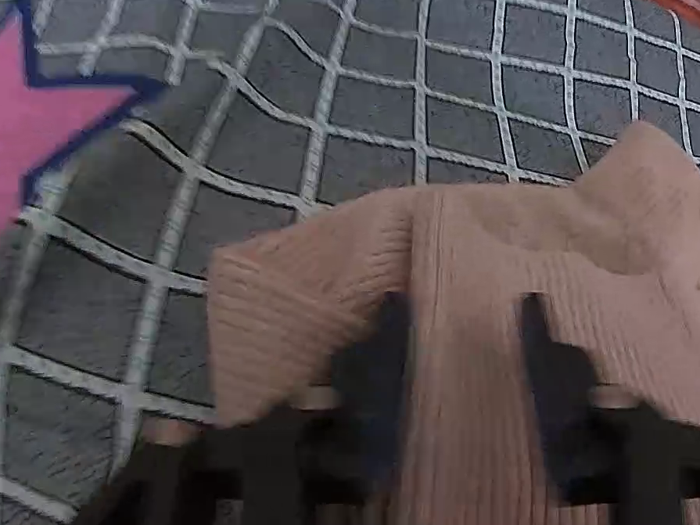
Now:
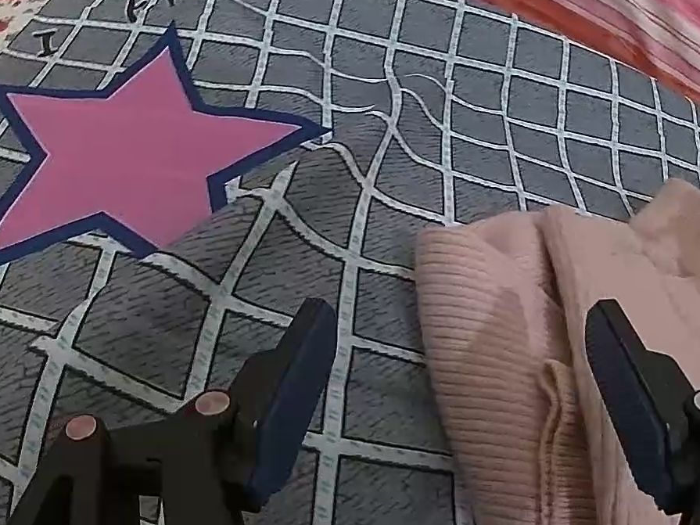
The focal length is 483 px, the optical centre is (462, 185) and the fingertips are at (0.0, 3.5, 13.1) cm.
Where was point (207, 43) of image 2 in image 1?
out of view
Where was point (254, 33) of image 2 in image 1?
out of view
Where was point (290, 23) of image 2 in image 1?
out of view
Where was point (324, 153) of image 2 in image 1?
[119, 141]
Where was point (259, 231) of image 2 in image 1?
[31, 265]
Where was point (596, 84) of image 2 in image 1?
out of view
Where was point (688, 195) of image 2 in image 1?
[654, 145]
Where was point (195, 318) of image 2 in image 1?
out of view
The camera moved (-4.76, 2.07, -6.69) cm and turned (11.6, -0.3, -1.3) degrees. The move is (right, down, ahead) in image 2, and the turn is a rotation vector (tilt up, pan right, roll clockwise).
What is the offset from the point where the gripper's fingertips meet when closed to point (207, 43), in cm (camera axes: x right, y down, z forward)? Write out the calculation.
Match in image 1: out of view, so can't triangulate
Depth by eye ≈ 24.4 cm
Right of the camera ≈ -14.8 cm
Down from the camera ≈ -8.3 cm
From the fingertips = (right, down, depth) − fingertips = (-14.8, -8.3, 24.4) − (0.0, 3.5, 13.1) = (-14.8, -11.8, 11.3) cm
Would the fingertips close on that exact spot? no
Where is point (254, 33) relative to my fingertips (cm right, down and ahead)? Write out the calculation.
Match in image 1: out of view, so can't triangulate
Depth by eye ≈ 26.0 cm
Right of the camera ≈ -12.5 cm
Down from the camera ≈ -9.2 cm
From the fingertips = (right, down, depth) − fingertips = (-12.5, -9.2, 26.0) − (0.0, 3.5, 13.1) = (-12.5, -12.7, 12.9) cm
Would the fingertips close on that exact spot? no
